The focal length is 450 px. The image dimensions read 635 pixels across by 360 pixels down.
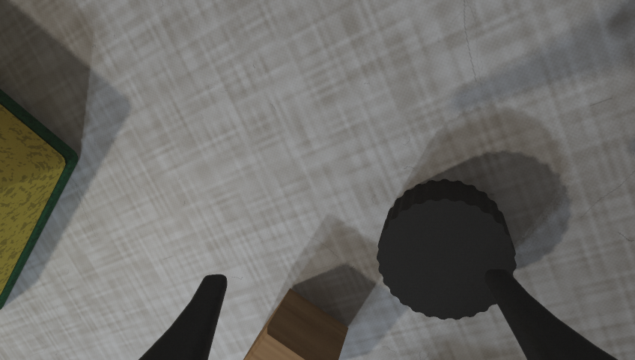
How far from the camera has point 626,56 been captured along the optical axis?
0.127 metres

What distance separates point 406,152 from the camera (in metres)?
0.152

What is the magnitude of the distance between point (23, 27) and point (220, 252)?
0.118 metres

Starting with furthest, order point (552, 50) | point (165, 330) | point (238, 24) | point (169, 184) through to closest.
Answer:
point (165, 330) > point (169, 184) > point (238, 24) > point (552, 50)

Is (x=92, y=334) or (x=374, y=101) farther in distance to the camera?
(x=92, y=334)

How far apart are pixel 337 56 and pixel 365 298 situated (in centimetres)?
9.2

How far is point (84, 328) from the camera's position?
0.221 m

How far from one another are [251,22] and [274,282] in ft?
0.330

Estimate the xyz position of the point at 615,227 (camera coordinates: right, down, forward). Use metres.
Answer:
(0.095, 0.015, 0.142)

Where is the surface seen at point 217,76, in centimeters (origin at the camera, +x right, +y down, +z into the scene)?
(-3.6, -3.8, 16.1)

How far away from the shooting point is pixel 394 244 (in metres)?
0.143

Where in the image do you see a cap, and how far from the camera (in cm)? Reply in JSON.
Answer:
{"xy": [444, 249], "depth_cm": 13.9}

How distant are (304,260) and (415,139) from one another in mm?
64

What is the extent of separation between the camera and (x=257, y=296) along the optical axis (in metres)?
0.187

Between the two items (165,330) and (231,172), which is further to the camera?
(165,330)

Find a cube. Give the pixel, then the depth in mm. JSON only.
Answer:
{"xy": [299, 333], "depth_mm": 162}

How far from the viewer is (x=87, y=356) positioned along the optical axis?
226mm

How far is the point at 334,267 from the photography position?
17.3cm

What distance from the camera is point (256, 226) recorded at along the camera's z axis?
0.177 m
